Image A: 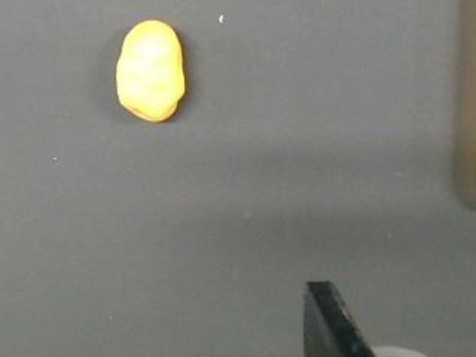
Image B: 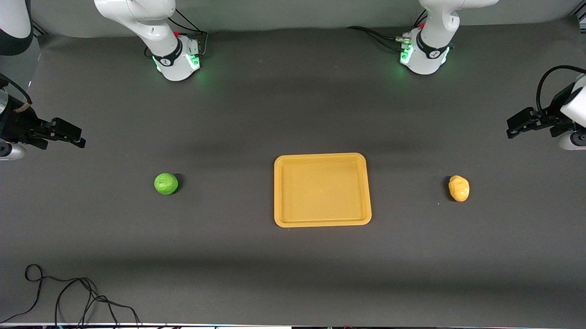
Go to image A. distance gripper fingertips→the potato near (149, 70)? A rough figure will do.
37 centimetres
